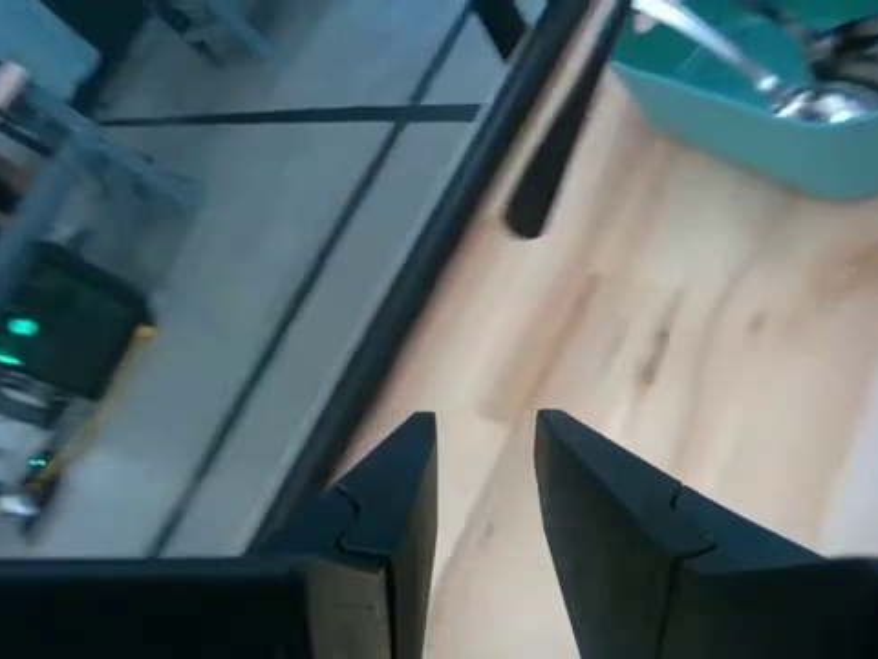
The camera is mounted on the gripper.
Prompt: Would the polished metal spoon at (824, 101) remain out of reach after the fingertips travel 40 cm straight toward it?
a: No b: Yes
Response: a: No

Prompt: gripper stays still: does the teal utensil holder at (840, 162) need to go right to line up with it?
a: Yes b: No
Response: b: No

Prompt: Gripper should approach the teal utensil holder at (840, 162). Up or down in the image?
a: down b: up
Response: b: up

